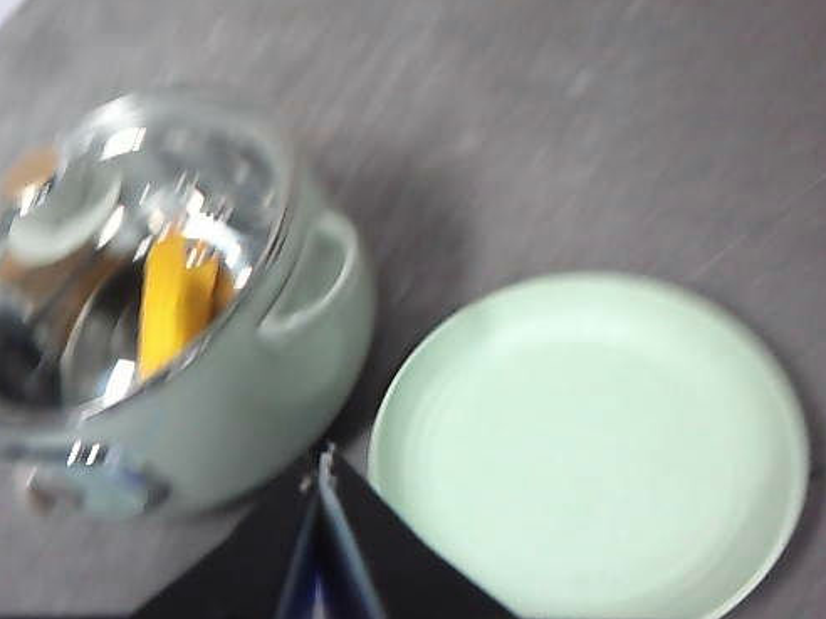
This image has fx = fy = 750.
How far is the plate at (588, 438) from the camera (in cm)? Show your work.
Real size ≈ 19.6 cm
Edges: (442, 326), (764, 572)
Apparent size = sqrt((764 - 442)^2 + (572 - 326)^2) = 405 px
Distance from the camera = focal length * real size / apparent size = 750 * 19.6 / 405 = 36.3 cm
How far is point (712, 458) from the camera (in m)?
0.36
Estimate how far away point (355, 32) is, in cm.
68.1
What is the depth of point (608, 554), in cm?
35.5
